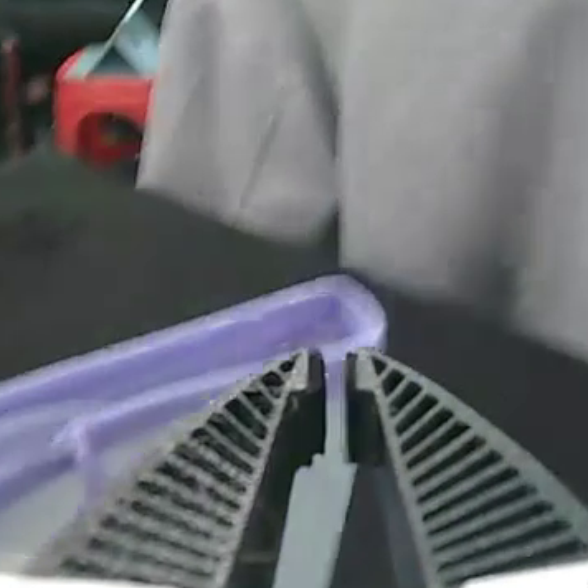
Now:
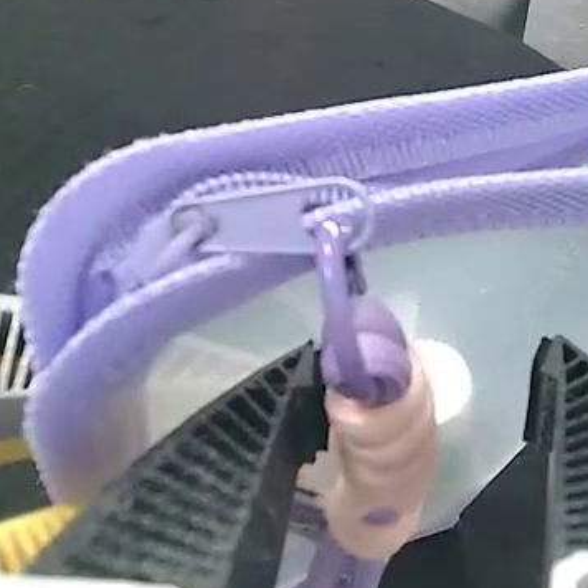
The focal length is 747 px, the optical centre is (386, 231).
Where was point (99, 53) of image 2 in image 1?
out of view
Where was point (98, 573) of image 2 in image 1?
on the gripper
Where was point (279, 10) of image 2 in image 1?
[114, 253]
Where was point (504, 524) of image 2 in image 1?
out of view
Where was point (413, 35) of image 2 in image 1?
[237, 263]
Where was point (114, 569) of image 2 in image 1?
on the gripper
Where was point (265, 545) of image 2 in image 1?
on the gripper
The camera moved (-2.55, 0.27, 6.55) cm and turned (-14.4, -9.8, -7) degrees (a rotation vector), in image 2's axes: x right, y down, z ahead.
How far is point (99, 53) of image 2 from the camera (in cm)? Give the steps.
Same point in image 1: out of view, so can't triangulate
Estimated depth ≈ 45.0 cm
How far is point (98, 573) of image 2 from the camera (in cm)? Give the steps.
Same point in image 1: it moves with the camera, so can't triangulate
Estimated depth ≈ 7.8 cm
